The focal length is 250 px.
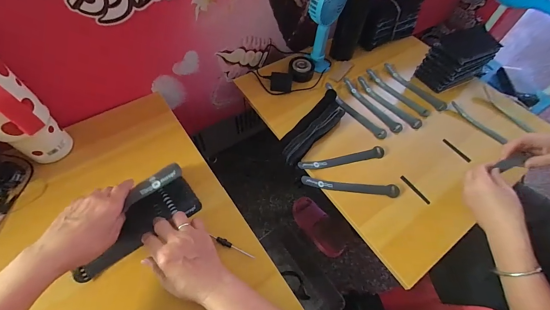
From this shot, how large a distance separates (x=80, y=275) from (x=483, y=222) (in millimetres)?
625

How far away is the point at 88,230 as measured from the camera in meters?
0.32

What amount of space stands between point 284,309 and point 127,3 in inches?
21.72

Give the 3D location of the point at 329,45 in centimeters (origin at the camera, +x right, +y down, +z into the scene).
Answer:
(15.4, -31.1, 72.1)

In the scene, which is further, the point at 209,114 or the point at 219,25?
the point at 209,114

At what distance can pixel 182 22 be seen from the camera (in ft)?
1.66

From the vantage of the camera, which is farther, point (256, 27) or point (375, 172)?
point (256, 27)

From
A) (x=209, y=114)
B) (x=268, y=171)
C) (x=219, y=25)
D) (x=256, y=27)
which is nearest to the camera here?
(x=219, y=25)

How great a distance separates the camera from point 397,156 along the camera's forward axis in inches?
22.07

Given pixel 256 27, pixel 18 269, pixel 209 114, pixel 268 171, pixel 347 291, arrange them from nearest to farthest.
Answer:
pixel 18 269, pixel 256 27, pixel 209 114, pixel 347 291, pixel 268 171

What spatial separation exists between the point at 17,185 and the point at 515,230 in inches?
31.64

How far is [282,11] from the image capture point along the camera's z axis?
0.62 m

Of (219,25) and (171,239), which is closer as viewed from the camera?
(171,239)

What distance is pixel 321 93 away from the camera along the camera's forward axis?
0.64 meters

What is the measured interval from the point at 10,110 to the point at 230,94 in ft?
1.56

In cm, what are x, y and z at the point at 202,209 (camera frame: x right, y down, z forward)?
(-12.7, 9.5, 44.3)

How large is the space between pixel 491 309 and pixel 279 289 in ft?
1.22

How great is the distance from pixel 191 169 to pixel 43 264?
0.24m

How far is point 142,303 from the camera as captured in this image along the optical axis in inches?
14.28

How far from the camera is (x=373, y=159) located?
0.56 metres

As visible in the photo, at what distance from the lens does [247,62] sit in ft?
2.22

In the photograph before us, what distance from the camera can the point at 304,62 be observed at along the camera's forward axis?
66.7 centimetres

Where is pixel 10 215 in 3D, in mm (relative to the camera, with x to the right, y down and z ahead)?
(-444, 101, 424)
